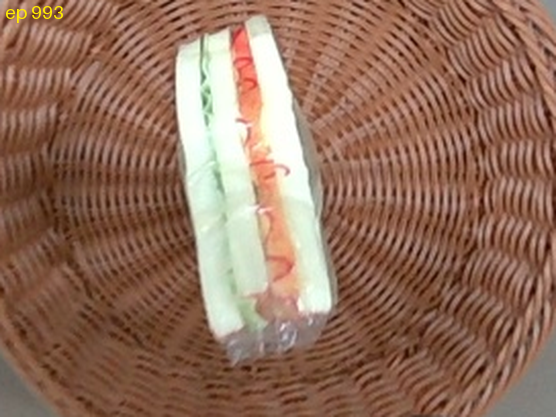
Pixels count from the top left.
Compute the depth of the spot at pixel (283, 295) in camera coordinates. About 296 millimeters.
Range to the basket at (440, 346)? Close to 404 millimeters.
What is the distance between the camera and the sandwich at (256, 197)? It's roughly 312 millimeters from the lens.
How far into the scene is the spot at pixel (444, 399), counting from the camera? Roughly 387 millimeters from the viewpoint.
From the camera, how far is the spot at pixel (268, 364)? I'd say 421 millimeters.
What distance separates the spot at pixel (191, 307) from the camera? Estimated at 414 millimeters.
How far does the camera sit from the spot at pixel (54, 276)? I'd say 403 millimeters.
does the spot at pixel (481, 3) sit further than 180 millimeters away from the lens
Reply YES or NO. YES
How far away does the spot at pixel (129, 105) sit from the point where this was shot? 395 millimeters.
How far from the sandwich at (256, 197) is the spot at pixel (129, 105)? About 116 millimeters apart.
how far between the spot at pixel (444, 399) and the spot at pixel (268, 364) It comes to 92 millimeters.
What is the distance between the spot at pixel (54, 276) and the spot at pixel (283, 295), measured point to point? Roughly 158 millimeters in a straight line.
